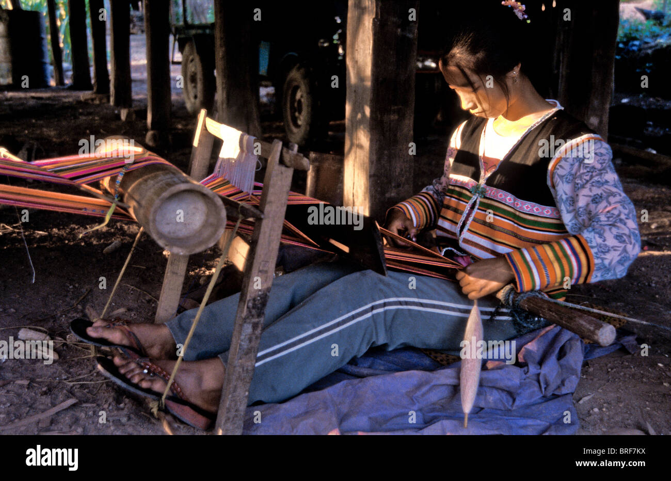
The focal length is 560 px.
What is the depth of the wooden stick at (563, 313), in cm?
162.2
